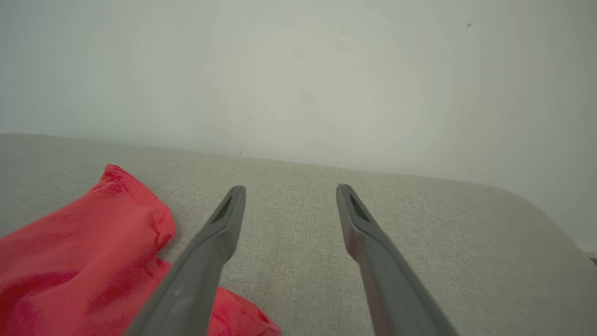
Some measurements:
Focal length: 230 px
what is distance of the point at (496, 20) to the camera around 33.8 centimeters
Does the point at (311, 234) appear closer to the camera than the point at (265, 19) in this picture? yes
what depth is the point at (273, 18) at around 38.5 centimeters
